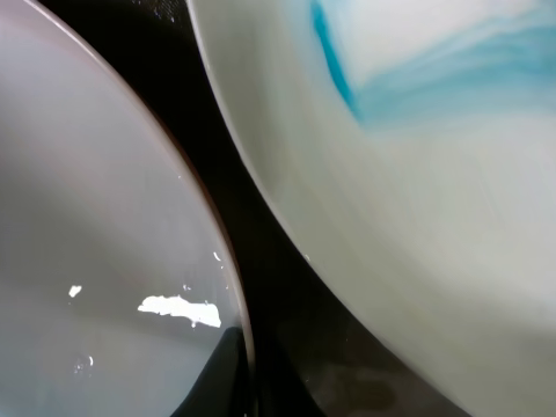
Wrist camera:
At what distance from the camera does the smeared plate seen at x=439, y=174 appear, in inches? 3.1
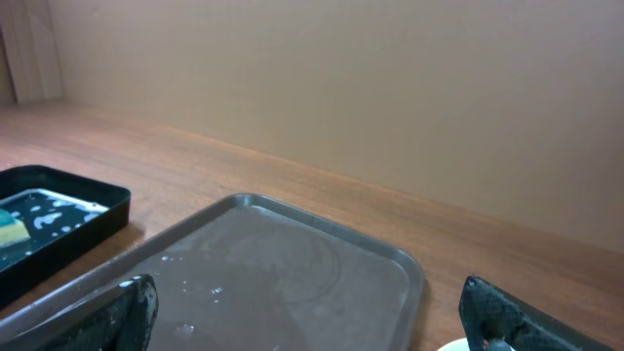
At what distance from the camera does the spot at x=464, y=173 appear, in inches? 22.6
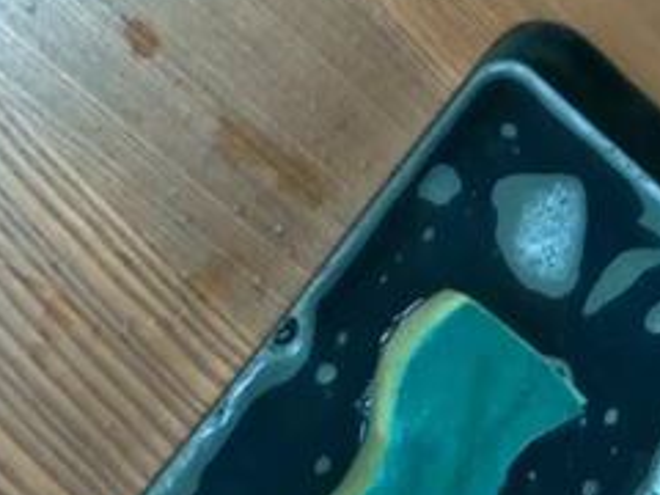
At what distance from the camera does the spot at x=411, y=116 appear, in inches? 13.5
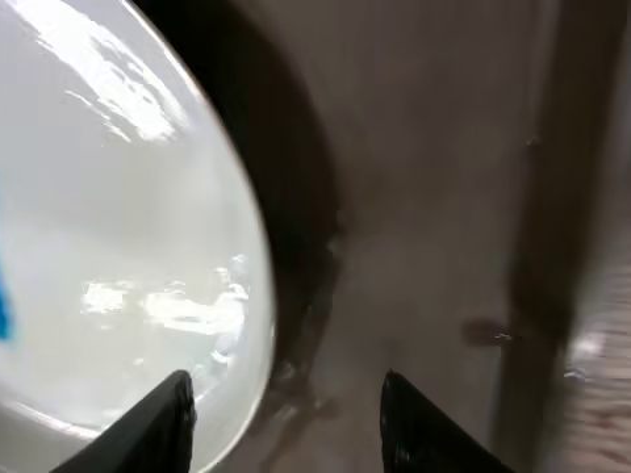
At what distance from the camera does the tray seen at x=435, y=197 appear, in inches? 4.3
